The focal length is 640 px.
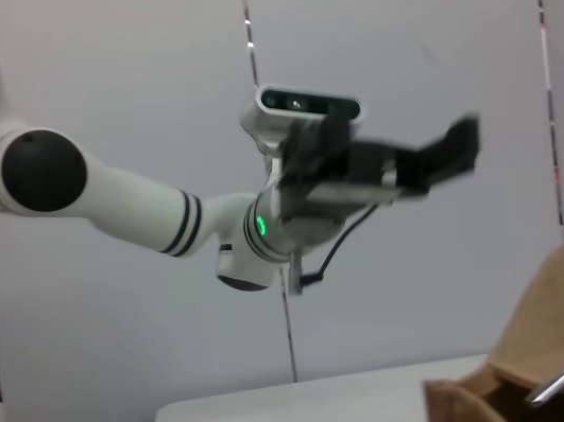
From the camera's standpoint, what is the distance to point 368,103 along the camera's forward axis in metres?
0.876

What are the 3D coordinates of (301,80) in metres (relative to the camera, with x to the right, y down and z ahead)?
(0.026, -0.176, 0.864)

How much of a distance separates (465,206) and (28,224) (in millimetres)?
586

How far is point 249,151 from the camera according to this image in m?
0.860

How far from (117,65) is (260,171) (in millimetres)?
230

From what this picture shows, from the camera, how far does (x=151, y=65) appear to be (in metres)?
0.841

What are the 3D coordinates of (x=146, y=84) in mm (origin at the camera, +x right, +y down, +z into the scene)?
(-177, -165, 841)

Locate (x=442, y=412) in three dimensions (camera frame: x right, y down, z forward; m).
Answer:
(0.056, 0.071, 0.226)

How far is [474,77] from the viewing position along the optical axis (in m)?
0.890

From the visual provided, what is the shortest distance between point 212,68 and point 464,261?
1.427ft

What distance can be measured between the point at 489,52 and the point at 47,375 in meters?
0.732

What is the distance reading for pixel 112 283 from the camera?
84.6 centimetres

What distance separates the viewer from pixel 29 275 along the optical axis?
83.4 cm

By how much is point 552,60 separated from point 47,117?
0.676m

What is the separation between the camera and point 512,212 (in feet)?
2.973

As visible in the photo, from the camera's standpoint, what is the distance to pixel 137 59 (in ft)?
2.752

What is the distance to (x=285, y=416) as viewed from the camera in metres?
0.747

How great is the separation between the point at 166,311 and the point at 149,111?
0.265m
